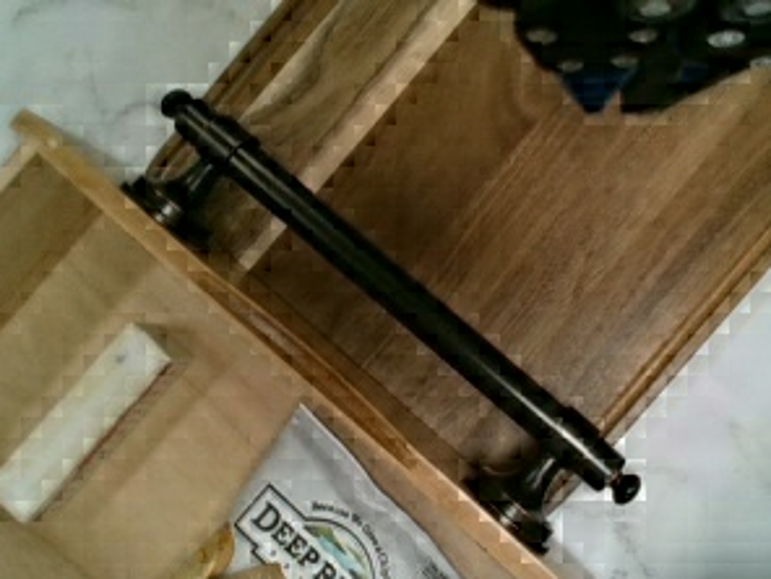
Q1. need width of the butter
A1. about 29 mm

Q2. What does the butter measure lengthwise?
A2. about 118 mm

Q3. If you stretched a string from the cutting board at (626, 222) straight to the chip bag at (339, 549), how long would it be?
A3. about 231 mm

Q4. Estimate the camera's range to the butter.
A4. about 424 mm

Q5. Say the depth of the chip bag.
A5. about 410 mm

